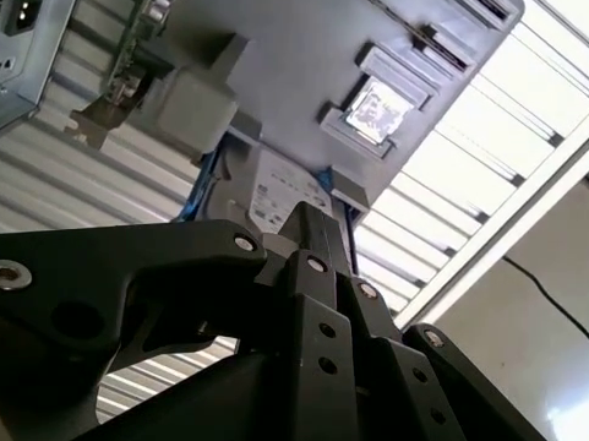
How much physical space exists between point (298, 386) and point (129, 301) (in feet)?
0.113

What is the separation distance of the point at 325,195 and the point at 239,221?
10.6 centimetres

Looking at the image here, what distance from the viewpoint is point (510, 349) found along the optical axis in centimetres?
153.3

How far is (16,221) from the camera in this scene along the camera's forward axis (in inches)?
15.71

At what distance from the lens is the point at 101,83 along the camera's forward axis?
0.347 m

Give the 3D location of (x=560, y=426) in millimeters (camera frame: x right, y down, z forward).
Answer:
(978, 759, 1732)

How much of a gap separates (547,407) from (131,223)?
1.769 m

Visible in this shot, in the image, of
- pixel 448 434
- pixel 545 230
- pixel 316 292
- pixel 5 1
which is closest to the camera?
pixel 448 434

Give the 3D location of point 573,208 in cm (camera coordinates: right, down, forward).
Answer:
(74.1, -3.0, 128.5)

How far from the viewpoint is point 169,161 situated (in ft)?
1.230

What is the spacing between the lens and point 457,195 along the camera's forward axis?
15.35 inches

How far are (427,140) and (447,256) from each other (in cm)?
11.0

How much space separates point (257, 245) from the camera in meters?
0.115

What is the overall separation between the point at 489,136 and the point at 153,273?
33.4cm

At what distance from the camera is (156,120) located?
0.700ft

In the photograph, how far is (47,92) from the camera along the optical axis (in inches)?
13.74

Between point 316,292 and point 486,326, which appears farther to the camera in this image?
point 486,326

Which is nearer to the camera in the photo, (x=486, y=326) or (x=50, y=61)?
(x=50, y=61)

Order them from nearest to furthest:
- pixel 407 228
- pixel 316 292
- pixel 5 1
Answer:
pixel 316 292, pixel 5 1, pixel 407 228

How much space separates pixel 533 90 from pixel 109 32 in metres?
0.298

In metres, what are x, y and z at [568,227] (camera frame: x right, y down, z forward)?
(0.744, 0.019, 1.311)

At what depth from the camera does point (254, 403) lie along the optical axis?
0.247ft

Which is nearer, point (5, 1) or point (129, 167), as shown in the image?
point (5, 1)
